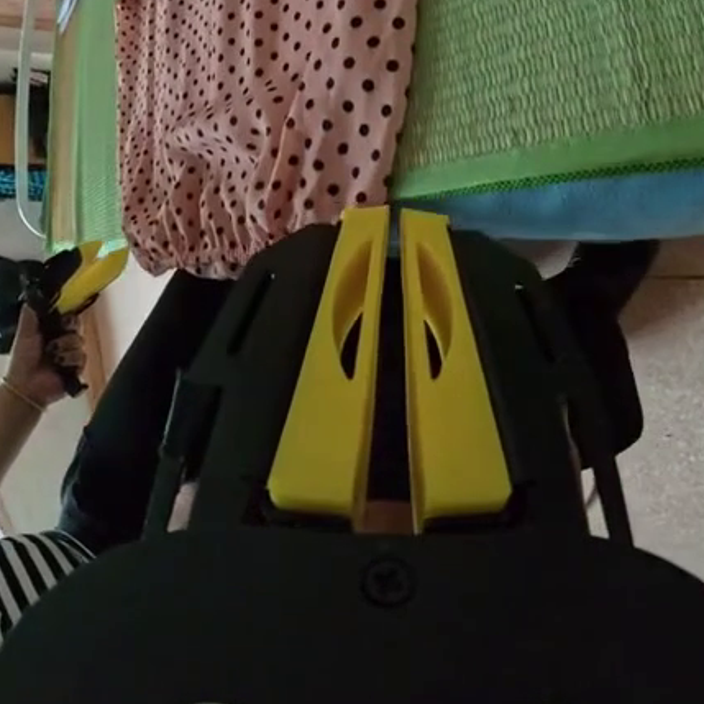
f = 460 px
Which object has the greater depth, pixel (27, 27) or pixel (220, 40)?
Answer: pixel (27, 27)
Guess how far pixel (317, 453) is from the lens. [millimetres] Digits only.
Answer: 72
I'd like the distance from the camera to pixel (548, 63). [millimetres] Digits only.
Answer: 158
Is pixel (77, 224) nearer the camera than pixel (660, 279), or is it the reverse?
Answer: pixel (660, 279)
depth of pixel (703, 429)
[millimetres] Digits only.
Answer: 623
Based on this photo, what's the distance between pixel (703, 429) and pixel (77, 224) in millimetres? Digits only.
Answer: 1207
